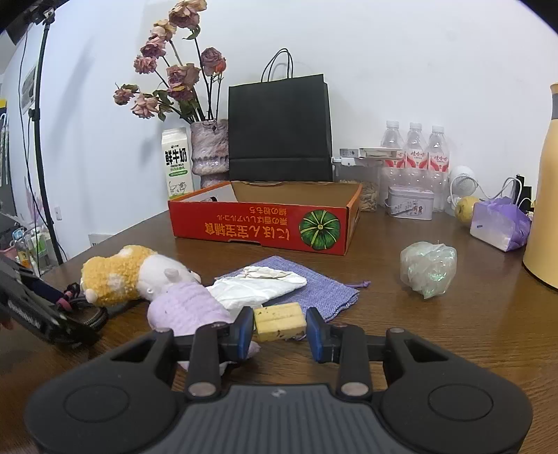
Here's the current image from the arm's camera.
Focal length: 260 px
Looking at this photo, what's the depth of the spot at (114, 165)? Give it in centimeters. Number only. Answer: 87.9
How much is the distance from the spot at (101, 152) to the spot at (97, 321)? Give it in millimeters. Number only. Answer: 1018
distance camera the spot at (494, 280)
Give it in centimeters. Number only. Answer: 26.1
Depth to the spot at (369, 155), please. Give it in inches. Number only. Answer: 19.2
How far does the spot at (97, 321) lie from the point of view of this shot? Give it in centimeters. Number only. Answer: 21.7
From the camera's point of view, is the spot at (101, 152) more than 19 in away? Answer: Yes.
